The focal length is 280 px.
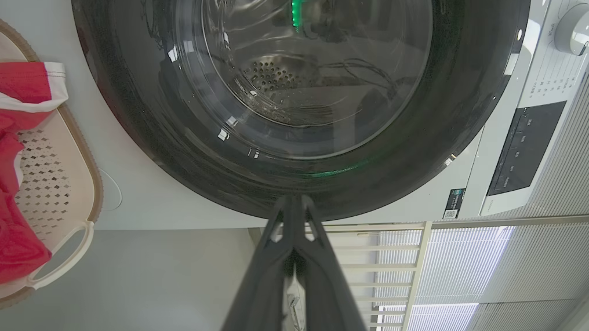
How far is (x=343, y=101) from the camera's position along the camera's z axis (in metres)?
0.441

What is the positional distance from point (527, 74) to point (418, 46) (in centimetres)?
22.2

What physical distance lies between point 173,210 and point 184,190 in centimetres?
5.3

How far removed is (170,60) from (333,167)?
28.9 centimetres

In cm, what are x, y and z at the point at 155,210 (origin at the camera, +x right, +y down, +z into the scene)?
(-25.0, 8.0, 50.8)

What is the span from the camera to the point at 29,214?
0.436 metres

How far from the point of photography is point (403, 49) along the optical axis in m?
0.380

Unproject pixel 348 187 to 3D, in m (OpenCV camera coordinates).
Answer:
(0.089, 0.036, 0.459)

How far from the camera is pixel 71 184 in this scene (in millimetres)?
449

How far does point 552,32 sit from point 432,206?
34.5cm

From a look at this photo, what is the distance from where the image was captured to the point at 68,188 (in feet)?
1.474

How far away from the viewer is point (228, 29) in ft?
1.301

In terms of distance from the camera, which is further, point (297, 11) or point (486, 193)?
point (486, 193)

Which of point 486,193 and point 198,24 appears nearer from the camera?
point 198,24

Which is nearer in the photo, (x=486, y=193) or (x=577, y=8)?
(x=577, y=8)

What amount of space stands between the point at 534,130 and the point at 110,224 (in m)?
0.808

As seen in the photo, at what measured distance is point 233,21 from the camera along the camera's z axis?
39.2 centimetres

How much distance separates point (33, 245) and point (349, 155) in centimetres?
45.9

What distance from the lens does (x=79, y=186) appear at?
451 millimetres

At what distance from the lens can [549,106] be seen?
18.26 inches

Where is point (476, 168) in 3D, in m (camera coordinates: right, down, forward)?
(0.341, 0.006, 0.509)
